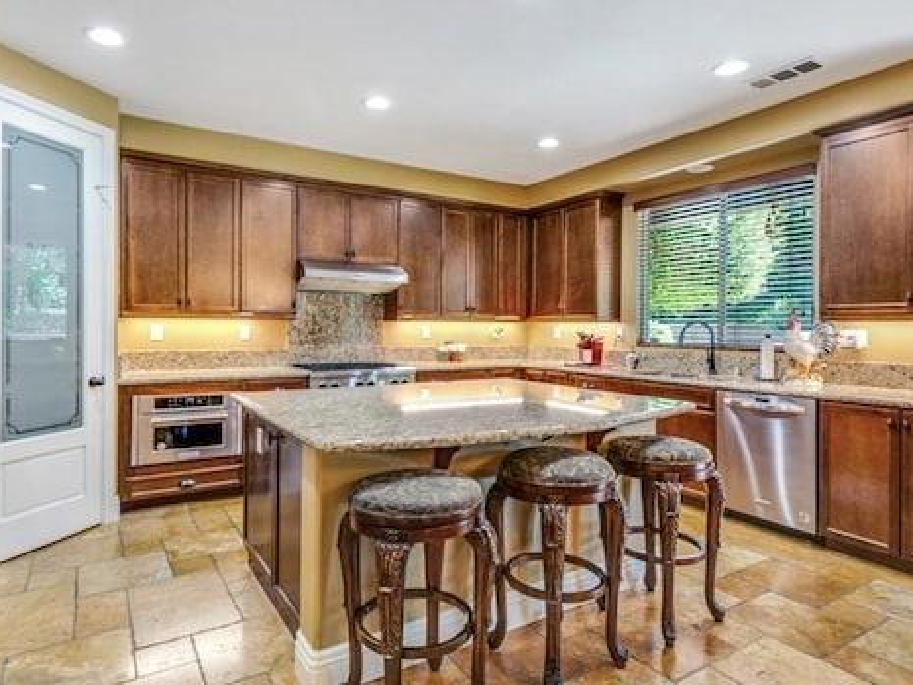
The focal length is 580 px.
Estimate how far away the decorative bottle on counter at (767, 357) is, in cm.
396.1
